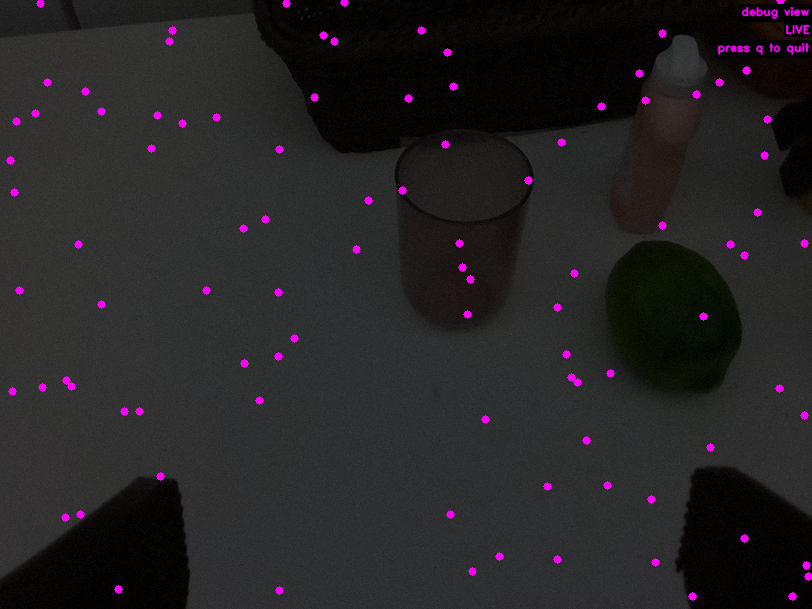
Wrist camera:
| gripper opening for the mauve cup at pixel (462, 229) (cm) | 6.7 |
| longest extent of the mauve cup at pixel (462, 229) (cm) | 11.5 |
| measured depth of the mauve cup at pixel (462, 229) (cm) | 39.1 |
